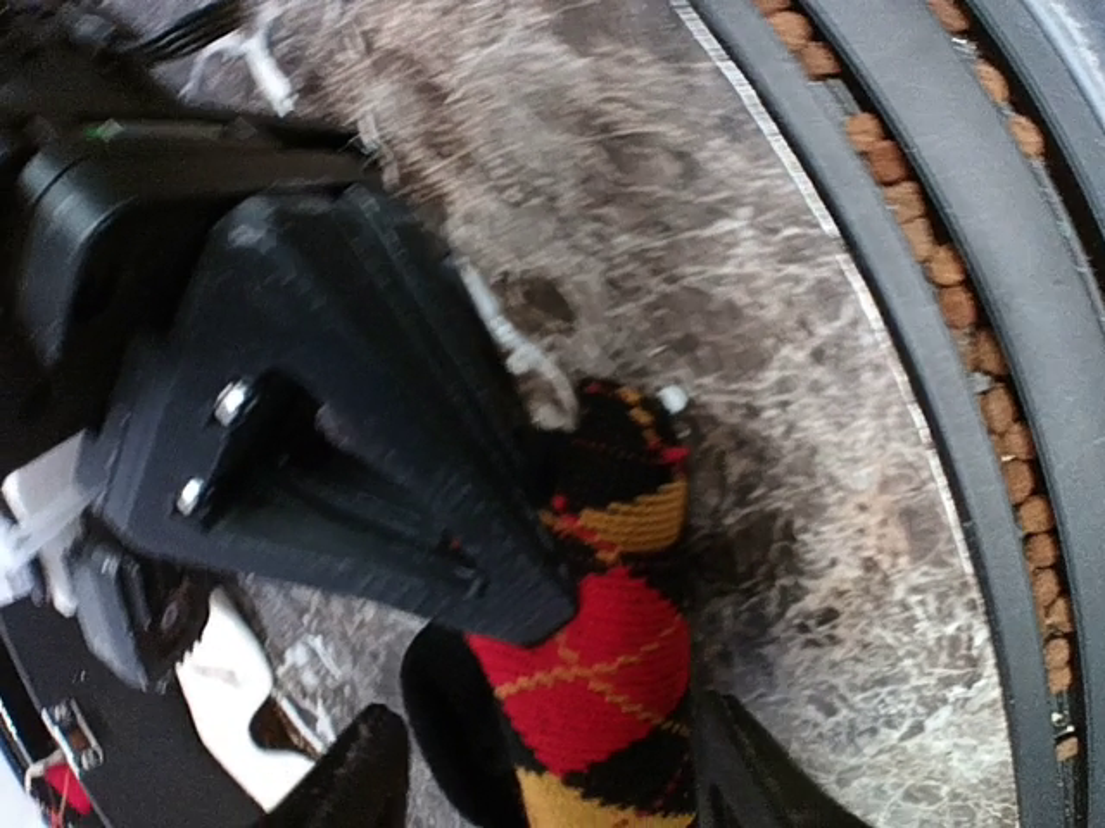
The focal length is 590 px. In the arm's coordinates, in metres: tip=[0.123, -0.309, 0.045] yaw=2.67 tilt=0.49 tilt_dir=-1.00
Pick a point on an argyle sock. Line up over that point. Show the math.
Argyle sock: at (593, 737)
Where the gripper would land: (560, 718)
Offset right in the picture ≈ 0.005 m
Offset up in the picture ≈ -0.004 m
Picture right, in the arm's axes = (cos(yaw), sin(yaw)) = (cos(2.67), sin(2.67)) = (-0.891, 0.454)
Picture up, in the arm's axes = (-sin(yaw), cos(yaw)) = (-0.454, -0.891)
Move = offset right × picture right + offset up × picture up = 0.005 × (-0.891, 0.454) + (-0.004) × (-0.454, -0.891) = (-0.003, 0.006) m
Goal = tip + move = (0.123, -0.309) + (-0.003, 0.006) = (0.120, -0.303) m
Length of the move = √((-0.003)² + 0.006²) = 0.007 m
Lined up to begin with (within 0.02 m)? 0.007 < 0.02, so yes
